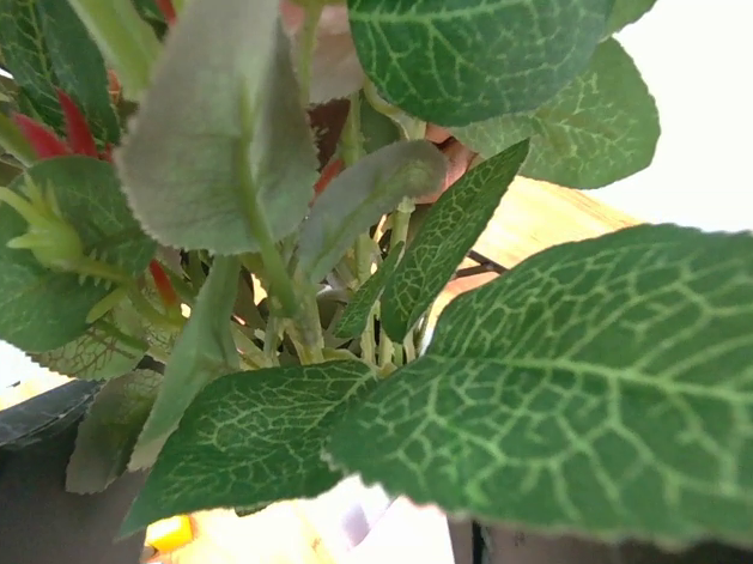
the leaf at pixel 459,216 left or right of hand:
Right
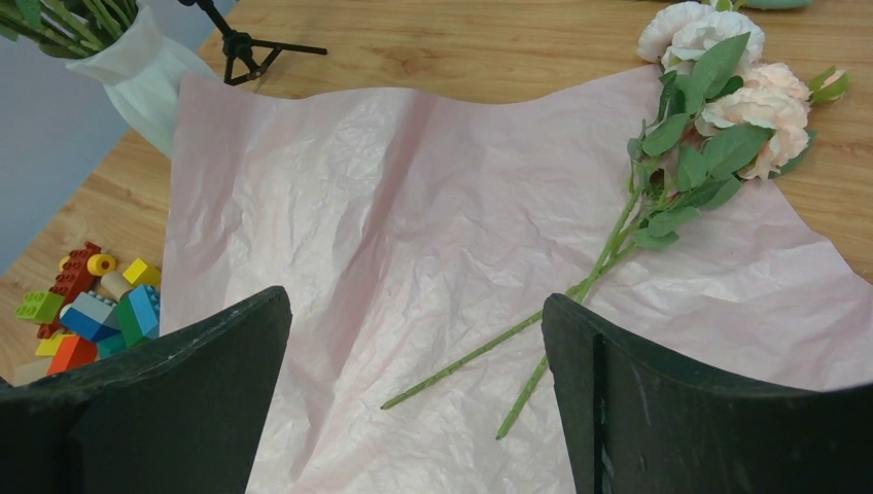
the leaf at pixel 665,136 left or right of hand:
Right
